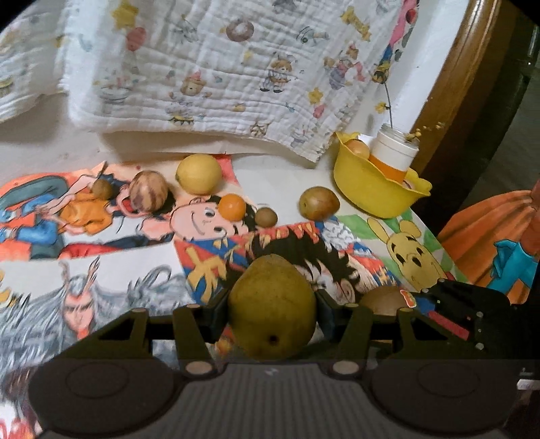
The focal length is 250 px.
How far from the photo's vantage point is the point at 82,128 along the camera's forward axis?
0.180 meters

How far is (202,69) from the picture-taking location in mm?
243

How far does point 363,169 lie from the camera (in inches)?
15.34

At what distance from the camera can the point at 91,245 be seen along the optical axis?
21.0cm

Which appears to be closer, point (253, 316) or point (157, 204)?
point (253, 316)

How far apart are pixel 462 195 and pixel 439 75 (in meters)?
0.361

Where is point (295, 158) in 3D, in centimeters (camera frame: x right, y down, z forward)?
(4.5, -14.7, 47.1)

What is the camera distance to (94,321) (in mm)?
160

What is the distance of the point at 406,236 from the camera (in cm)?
45.2

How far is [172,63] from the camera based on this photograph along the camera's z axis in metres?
0.214

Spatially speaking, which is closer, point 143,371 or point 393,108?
point 143,371

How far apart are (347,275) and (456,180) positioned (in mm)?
559

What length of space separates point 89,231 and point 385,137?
460mm

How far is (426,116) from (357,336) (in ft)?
1.886

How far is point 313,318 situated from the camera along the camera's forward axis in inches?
5.00

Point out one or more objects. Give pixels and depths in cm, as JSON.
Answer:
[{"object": "pear", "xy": [272, 309], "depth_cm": 11.9}, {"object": "white quilted blanket", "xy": [236, 68], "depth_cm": 26.5}, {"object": "white-and-orange jar", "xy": [393, 157], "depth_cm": 38.9}]

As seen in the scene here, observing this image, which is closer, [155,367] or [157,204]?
[155,367]

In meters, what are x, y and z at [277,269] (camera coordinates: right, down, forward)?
(0.003, 0.021, 0.143)
